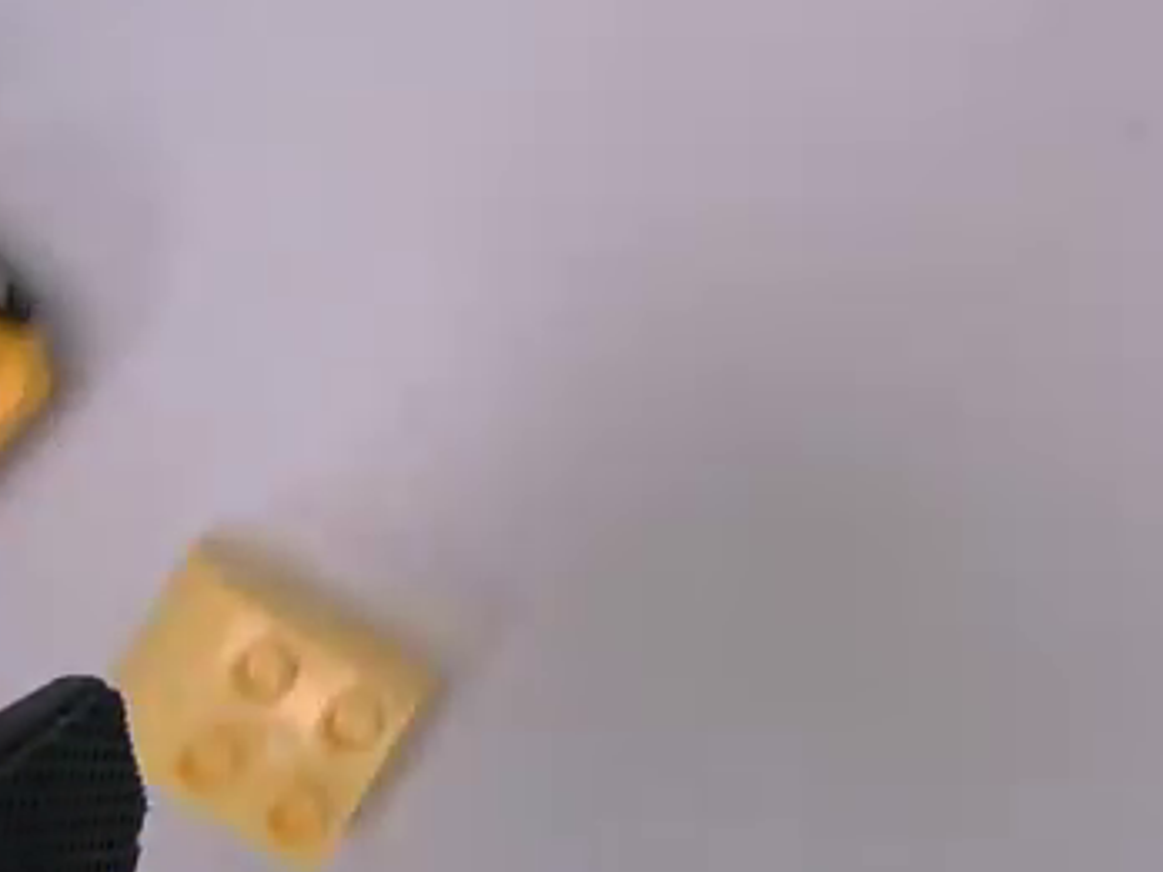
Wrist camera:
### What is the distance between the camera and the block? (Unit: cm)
20.3 centimeters

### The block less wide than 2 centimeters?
no

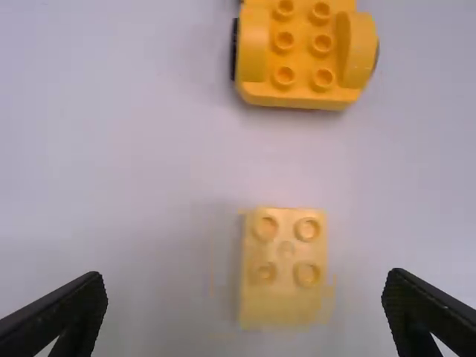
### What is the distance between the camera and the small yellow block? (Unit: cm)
10.7 centimeters

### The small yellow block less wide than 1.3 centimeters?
no

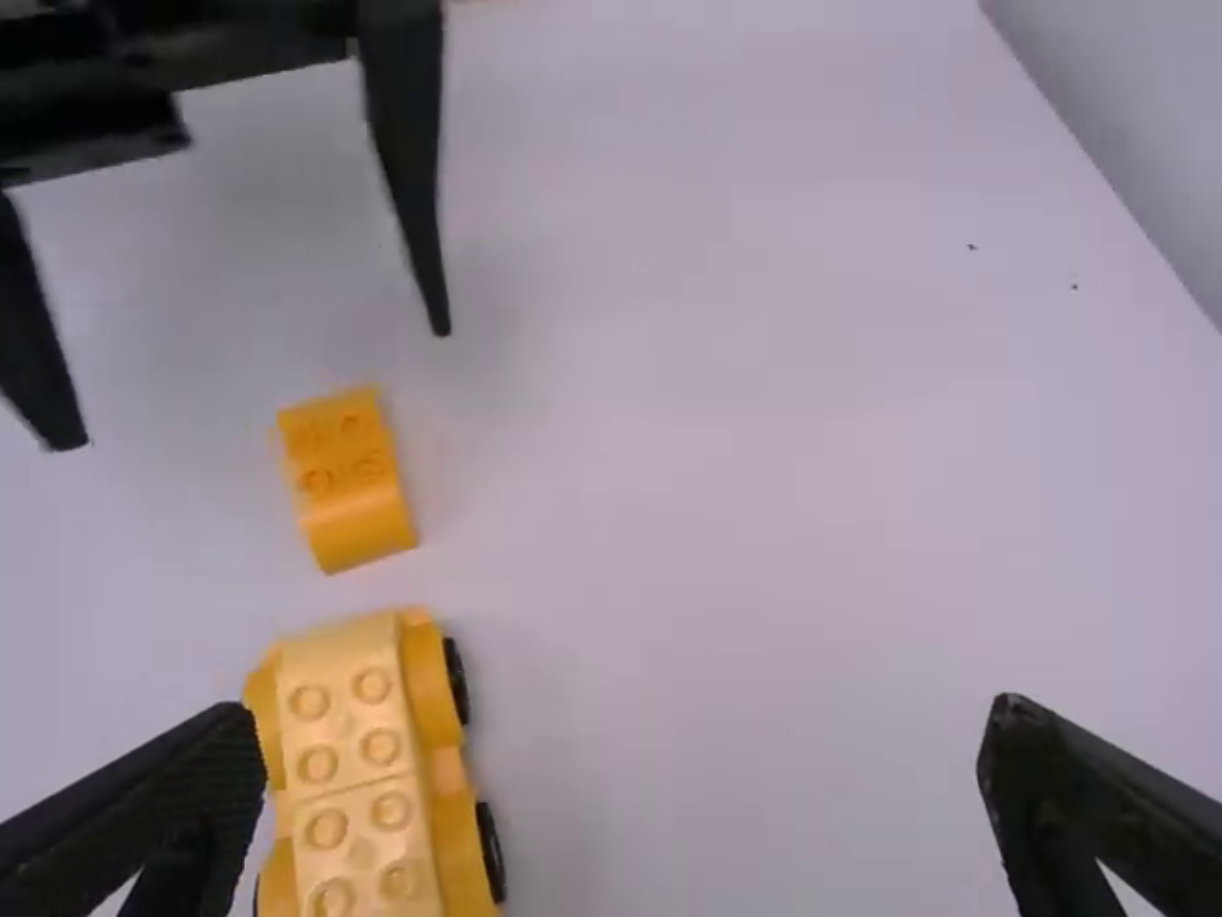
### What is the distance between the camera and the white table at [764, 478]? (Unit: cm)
27.4 centimeters

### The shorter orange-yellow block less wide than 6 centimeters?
yes

